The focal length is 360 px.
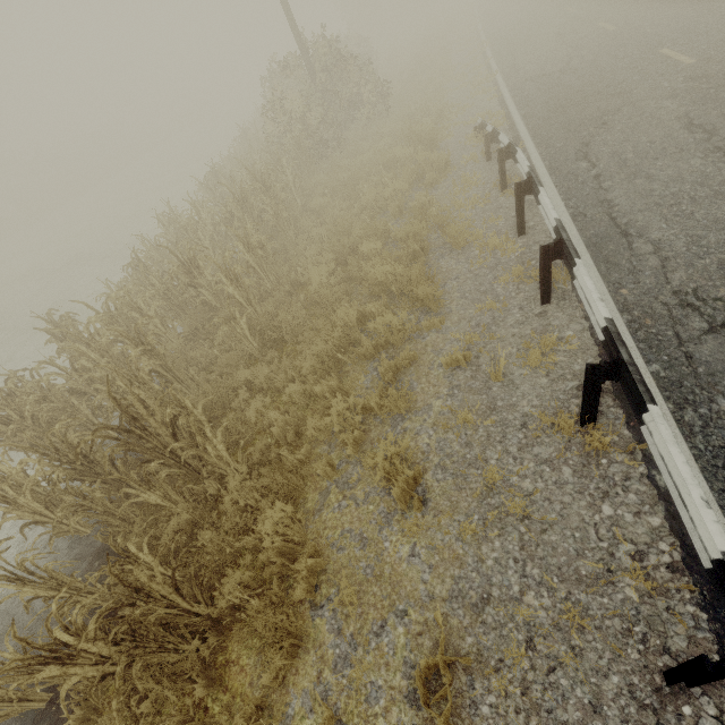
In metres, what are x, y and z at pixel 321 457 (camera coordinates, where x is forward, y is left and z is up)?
(4.83, 0.55, -1.26)

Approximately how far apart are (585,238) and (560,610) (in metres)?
5.10

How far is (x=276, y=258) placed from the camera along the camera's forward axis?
9.64 metres

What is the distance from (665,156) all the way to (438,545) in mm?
7397

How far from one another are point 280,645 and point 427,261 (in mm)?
6212

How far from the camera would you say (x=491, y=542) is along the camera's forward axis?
3.40 m

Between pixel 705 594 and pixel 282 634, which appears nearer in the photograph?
pixel 705 594

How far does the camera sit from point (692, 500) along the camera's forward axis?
2334 millimetres

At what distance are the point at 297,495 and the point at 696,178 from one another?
7.48m

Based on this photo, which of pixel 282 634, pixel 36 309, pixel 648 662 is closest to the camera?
pixel 648 662

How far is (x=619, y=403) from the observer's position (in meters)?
3.81

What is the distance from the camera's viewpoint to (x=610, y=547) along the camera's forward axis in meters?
3.06

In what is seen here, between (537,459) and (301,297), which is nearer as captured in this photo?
(537,459)

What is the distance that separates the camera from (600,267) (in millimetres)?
5070

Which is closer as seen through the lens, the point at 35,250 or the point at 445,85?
the point at 445,85

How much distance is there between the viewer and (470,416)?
4.27m

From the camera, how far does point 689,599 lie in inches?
105

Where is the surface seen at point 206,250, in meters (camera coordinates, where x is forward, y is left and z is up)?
(9.64, 4.14, 2.97)

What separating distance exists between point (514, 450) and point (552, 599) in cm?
138

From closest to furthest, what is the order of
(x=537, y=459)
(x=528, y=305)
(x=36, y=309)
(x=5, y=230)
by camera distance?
(x=537, y=459), (x=528, y=305), (x=36, y=309), (x=5, y=230)

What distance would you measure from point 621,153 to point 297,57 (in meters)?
12.4

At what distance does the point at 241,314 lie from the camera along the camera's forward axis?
26.3ft

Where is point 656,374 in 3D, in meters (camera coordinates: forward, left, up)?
(3.77, -3.06, -0.12)
